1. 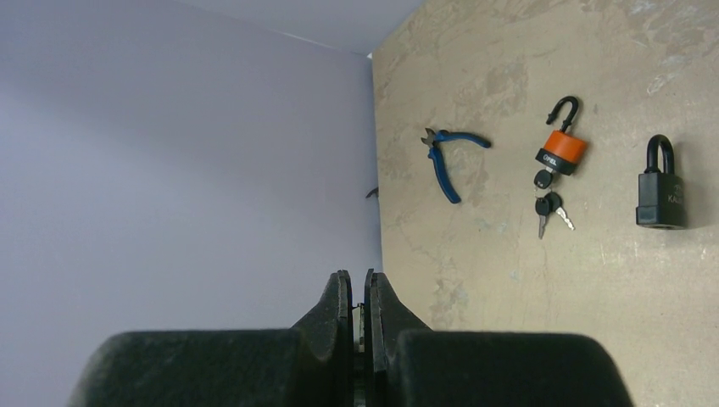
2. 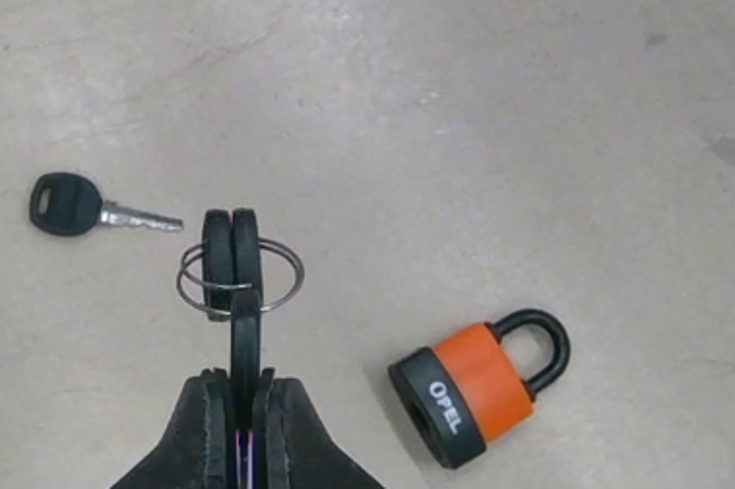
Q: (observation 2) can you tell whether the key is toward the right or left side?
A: left
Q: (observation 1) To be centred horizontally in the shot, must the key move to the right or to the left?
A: left
